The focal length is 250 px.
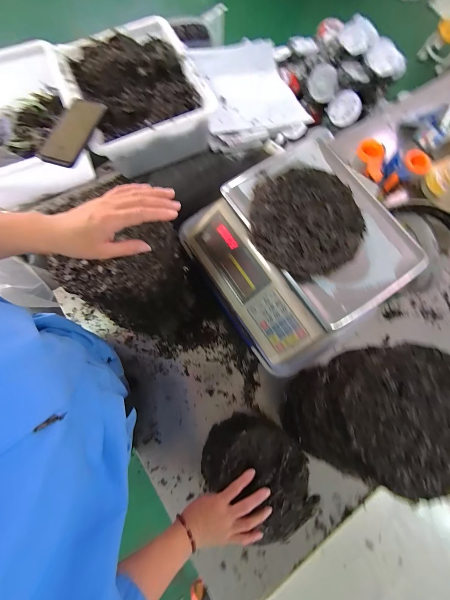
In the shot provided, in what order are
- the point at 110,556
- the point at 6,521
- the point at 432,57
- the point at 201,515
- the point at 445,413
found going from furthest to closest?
the point at 432,57 > the point at 201,515 > the point at 445,413 > the point at 110,556 > the point at 6,521

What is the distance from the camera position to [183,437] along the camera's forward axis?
607 mm

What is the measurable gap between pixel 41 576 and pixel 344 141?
1190 mm

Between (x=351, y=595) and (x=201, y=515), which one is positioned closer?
(x=201, y=515)

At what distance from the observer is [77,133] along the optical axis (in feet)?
1.630

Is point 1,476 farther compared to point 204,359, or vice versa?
point 204,359

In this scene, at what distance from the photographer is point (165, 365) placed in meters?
0.654

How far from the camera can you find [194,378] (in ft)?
2.122

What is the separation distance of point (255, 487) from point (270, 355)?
0.237 metres

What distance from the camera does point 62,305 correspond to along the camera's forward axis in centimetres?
69.0

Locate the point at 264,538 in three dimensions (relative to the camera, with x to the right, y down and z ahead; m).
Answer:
(0.072, 0.438, 0.457)

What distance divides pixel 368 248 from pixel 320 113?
1.432 m

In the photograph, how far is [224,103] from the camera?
27.00 inches

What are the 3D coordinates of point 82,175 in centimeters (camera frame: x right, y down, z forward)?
(-31.3, -27.3, 54.7)

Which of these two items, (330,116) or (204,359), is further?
(330,116)

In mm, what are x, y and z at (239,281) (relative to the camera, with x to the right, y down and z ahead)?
(29, -38, 502)

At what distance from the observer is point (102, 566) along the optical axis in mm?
230

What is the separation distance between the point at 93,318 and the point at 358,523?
84.1 cm

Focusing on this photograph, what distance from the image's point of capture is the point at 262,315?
18.97 inches

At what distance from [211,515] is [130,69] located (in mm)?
952

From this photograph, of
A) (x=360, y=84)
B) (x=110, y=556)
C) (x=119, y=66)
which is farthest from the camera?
(x=360, y=84)

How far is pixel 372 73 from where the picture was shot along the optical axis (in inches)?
48.70

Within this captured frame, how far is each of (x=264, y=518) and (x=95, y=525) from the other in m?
0.335
